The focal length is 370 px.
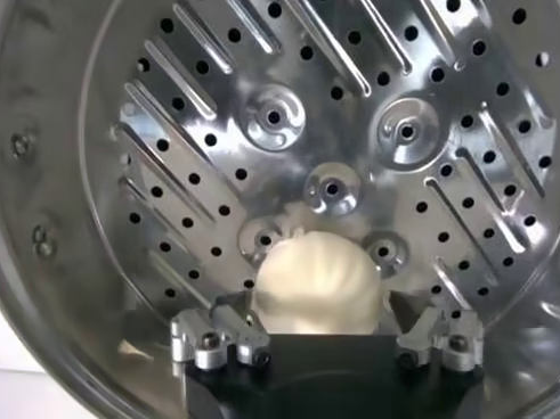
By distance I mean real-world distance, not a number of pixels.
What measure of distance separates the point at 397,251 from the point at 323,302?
55 mm

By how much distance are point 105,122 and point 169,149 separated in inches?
1.41

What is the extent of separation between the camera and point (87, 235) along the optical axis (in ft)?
0.704

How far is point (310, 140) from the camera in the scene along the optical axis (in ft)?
0.674

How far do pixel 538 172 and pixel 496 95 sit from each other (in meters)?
0.052

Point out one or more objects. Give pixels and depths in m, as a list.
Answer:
- bun [315, 285]: 0.218 m
- shiny steamer [39, 171]: 0.181 m

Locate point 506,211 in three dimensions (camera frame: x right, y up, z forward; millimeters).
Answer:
(133, -1, 209)

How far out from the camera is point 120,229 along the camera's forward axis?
0.229 meters

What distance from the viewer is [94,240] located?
0.219 meters

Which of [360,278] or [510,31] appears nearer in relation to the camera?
[510,31]

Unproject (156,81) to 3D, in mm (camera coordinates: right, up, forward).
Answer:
(-65, 68, 201)

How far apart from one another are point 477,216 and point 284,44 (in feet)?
0.477

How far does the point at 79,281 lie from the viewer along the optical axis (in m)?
0.201

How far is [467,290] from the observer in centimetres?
22.9

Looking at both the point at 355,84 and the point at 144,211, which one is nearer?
the point at 355,84

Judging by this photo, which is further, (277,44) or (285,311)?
(285,311)

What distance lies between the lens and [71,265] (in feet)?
0.652

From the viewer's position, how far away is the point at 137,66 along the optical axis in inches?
7.85
